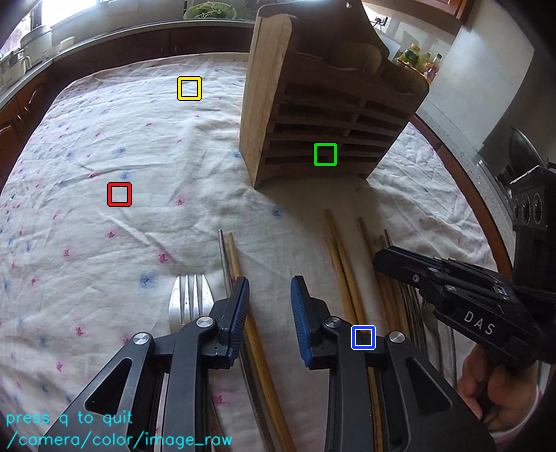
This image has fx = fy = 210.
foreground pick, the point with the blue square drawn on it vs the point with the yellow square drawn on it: the point with the blue square drawn on it
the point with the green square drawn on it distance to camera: 171 millimeters
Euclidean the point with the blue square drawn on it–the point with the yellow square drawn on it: 350 millimeters
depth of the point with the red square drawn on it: 147 millimeters
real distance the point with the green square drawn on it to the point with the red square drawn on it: 178 millimeters
